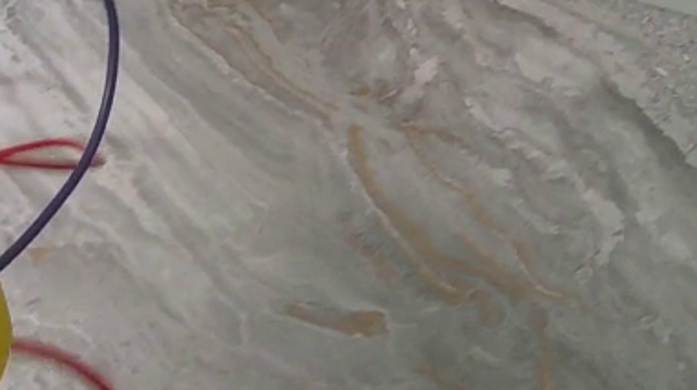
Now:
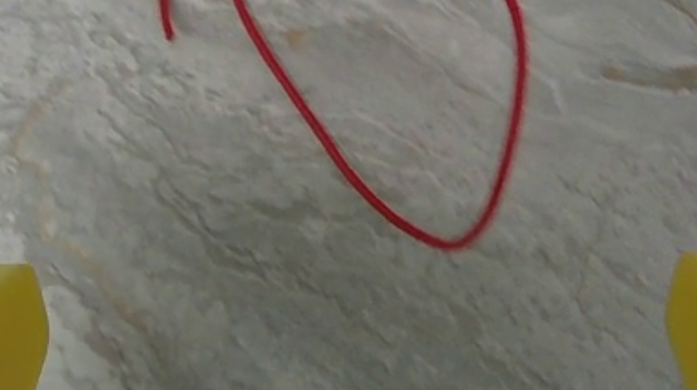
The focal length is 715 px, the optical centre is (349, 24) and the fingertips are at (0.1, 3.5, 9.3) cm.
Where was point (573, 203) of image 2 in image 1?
out of view
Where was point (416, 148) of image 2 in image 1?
[111, 362]
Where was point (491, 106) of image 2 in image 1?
[183, 331]
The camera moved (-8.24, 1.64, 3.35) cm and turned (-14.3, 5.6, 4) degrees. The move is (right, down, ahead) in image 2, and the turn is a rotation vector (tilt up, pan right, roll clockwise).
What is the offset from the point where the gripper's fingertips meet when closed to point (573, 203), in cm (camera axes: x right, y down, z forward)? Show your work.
Same point in image 1: out of view, so can't triangulate
Depth by eye ~ 14.2 cm
Right of the camera = (x - centre x) * depth / focal length = (573 - 349) * 14.2 / 715 = 4.4 cm
Down from the camera = (y - centre y) * depth / focal length = (203 - 24) * 14.2 / 715 = 3.6 cm
From the fingertips = (right, down, depth) - fingertips = (4.4, 3.6, 14.2) - (0.1, 3.5, 9.3) = (4.3, 0.1, 4.9) cm
Would the fingertips close on that exact spot? no
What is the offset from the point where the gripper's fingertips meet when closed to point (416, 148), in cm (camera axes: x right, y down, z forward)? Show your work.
Same point in image 1: (111, 362)
Lens distortion: small
With the camera's turn undone = (111, 362) rotated by (14.3, -5.6, -4) degrees = (71, 188)
Disparity in x = 71 - 416 = -345 px
Pixels from centre = 71 - 349 = -278 px
Depth = (focal length * move right - pixels from centre * move ahead) / disparity = (715 * (-8.24) - (-278) * 3.35) / (-345) = (-5891.6 - (-931.3)) / (-345) = -4960.3 / (-345) = 14.4 cm
Right of the camera = (x - centre x) * depth / focal length = (416 - 349) * 14.4 / 715 = 1.3 cm
Down from the camera = (y - centre y) * depth / focal length = (148 - 24) * 14.4 / 715 = 2.5 cm
From the fingertips = (right, down, depth) - fingertips = (1.3, 2.5, 14.4) - (0.1, 3.5, 9.3) = (1.2, -1.0, 5.1) cm
Would the fingertips close on that exact spot? no
